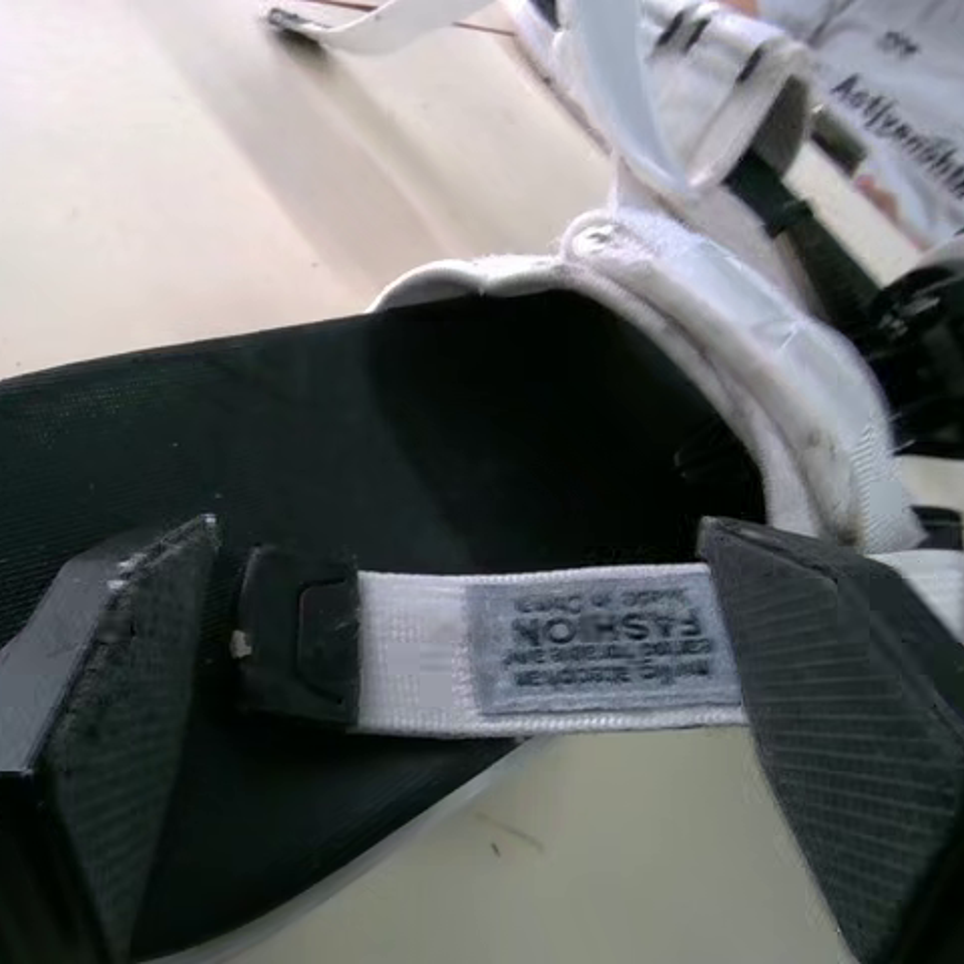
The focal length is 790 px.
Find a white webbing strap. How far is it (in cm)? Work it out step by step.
Position in the image: (617, 647)
Opposite edges: (546, 572), (550, 731)
Size in pixels = √((550 - 546)² + (731 - 572)²) = 159 px
Physical size ≈ 2.1 cm
Distance from the camera = focal length × physical size / size in pixels = 790 × 2.1 / 159 = 10.4 cm
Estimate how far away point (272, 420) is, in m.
0.124
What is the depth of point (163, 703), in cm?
7.9
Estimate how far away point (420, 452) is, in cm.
13.6
